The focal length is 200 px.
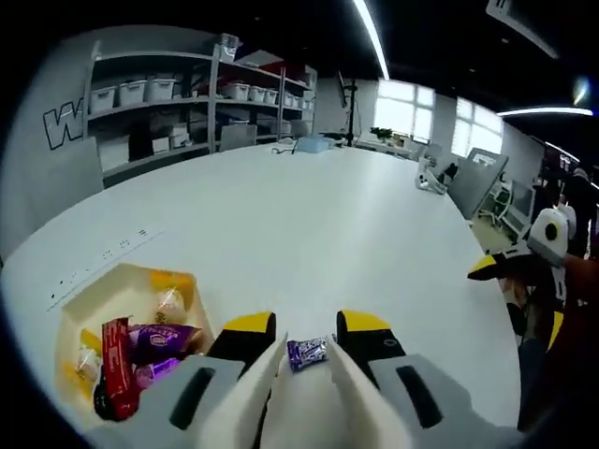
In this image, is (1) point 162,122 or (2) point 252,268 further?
(1) point 162,122

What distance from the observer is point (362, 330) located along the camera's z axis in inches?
3.10

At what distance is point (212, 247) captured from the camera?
256 millimetres

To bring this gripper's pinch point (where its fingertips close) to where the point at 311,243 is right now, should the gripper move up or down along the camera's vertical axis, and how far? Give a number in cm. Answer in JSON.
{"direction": "up", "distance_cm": 2.5}

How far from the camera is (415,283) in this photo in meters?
0.215

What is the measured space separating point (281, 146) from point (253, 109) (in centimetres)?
234.2

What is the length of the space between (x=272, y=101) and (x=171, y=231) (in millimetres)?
3150

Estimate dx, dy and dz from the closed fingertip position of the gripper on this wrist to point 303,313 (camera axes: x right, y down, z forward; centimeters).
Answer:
(0.2, 3.4, 5.3)

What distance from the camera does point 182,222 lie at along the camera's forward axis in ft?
1.021

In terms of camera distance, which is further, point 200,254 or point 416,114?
point 416,114

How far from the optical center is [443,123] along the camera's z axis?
12.264 feet

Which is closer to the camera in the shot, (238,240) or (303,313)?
(303,313)

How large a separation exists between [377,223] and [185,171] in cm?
68.4

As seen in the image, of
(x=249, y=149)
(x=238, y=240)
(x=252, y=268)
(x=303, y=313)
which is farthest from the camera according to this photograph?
(x=249, y=149)

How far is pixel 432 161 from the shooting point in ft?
13.176

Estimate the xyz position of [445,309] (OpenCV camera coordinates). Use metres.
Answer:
(0.168, 0.099, 0.174)

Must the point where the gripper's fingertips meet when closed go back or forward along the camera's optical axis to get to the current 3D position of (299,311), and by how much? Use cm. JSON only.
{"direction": "forward", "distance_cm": 5.5}

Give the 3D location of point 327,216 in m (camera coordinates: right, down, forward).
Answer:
(0.042, -0.017, 0.362)

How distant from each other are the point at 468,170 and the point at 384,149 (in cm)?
214.3

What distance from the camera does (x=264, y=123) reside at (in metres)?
3.254

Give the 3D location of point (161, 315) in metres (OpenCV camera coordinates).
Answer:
(-0.122, 0.077, 0.123)

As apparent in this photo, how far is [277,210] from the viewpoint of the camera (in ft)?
1.229

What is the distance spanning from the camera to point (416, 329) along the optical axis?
156 mm

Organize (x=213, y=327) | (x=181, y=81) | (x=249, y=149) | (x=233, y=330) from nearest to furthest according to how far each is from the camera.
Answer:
(x=233, y=330)
(x=213, y=327)
(x=249, y=149)
(x=181, y=81)

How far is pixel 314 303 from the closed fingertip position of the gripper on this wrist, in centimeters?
7.2

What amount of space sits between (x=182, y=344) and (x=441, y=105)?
19.724ft

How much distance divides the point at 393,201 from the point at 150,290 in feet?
1.691
